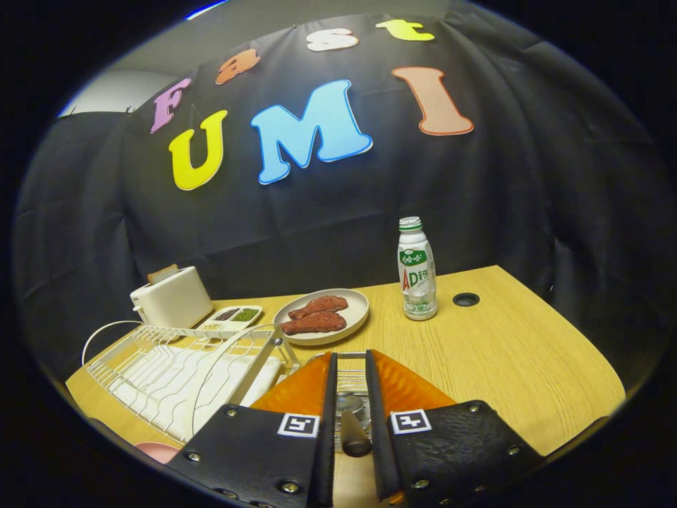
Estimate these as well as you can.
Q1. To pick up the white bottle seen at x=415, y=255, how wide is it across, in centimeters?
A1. About 5.9 centimeters across.

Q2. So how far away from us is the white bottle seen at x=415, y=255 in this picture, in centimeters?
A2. The white bottle seen at x=415, y=255 sits about 34.7 centimeters away.

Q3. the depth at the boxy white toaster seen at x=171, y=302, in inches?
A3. 17.7 inches.

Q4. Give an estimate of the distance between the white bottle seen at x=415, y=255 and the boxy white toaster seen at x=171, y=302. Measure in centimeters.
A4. I'd say 57.7 centimeters.

